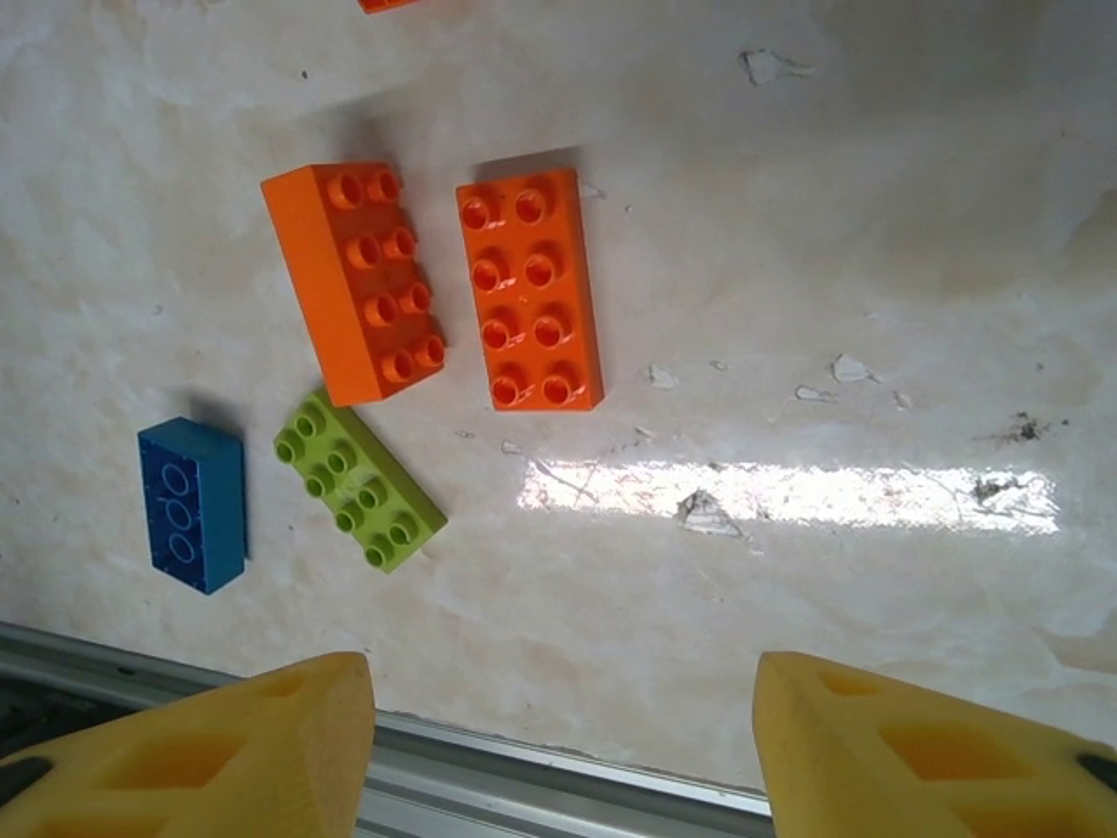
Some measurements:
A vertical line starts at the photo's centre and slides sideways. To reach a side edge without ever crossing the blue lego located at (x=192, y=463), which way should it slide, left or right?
right
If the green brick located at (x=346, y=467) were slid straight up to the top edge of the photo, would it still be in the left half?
yes
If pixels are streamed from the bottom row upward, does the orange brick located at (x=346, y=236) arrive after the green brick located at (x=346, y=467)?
yes
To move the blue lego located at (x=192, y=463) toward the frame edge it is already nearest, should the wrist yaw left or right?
right
